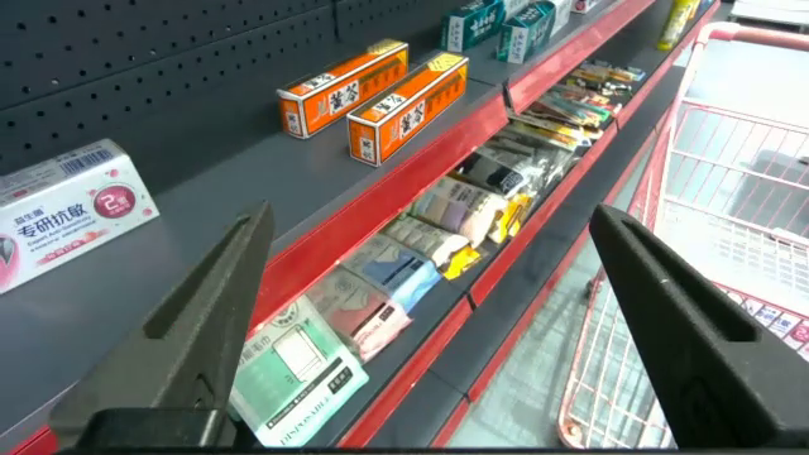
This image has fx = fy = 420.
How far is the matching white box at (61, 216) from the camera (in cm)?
30.4
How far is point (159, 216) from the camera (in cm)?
36.1
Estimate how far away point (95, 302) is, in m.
0.295
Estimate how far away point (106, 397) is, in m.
0.070
